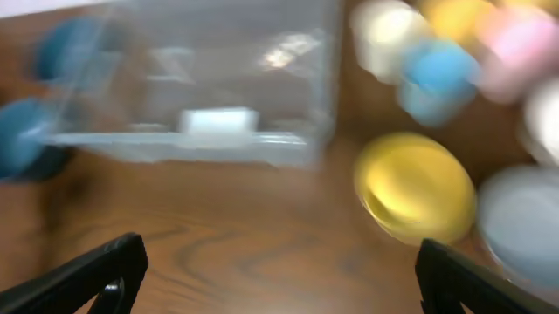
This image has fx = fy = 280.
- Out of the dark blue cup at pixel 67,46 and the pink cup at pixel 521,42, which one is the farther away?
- The dark blue cup
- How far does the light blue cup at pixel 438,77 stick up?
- 8.1 centimetres
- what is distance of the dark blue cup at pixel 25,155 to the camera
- 55.1 centimetres
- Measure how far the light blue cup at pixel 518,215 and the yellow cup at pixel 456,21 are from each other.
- 25.4 centimetres
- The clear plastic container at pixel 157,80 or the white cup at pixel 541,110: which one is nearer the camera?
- The white cup
